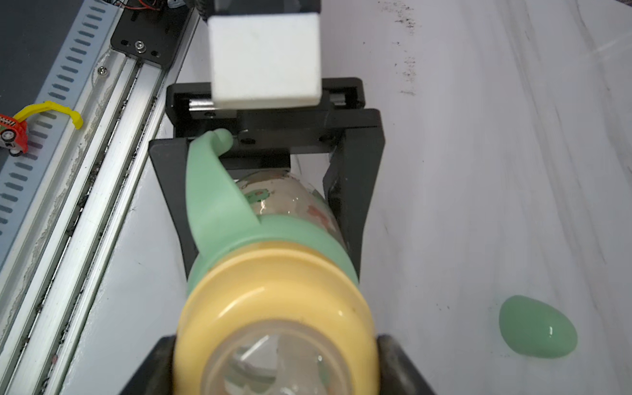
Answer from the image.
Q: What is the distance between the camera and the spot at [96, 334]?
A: 29.3 centimeters.
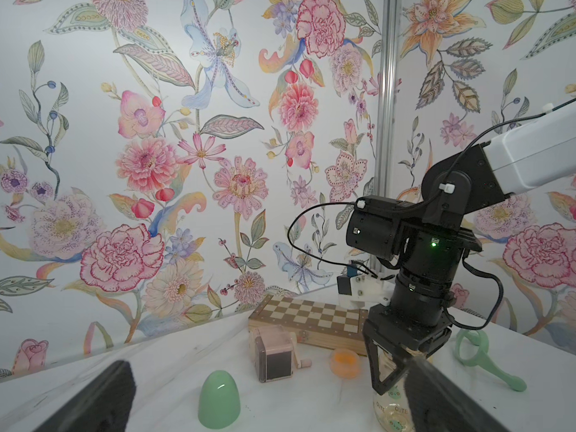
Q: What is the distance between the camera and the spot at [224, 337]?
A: 56.6 centimeters.
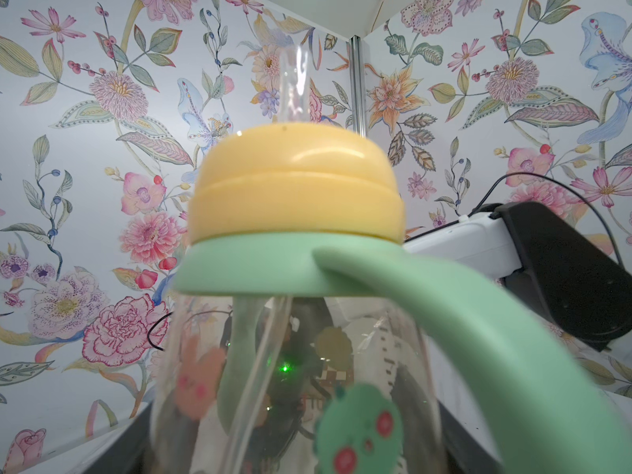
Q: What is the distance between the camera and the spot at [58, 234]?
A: 47.2 centimeters.
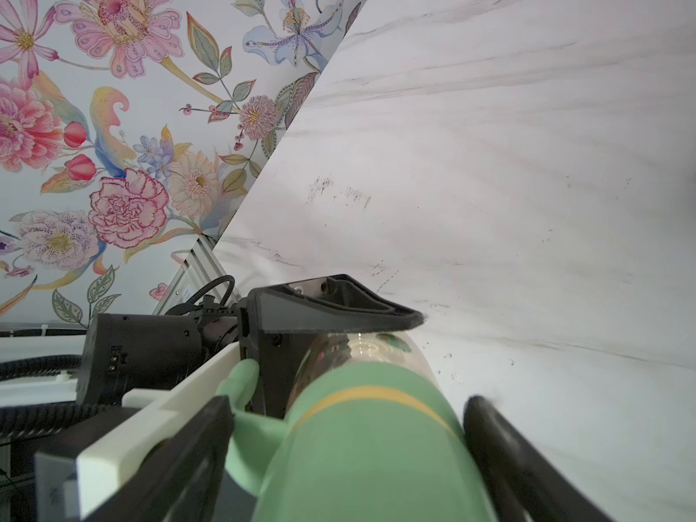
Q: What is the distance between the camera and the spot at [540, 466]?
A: 6.7 centimeters.
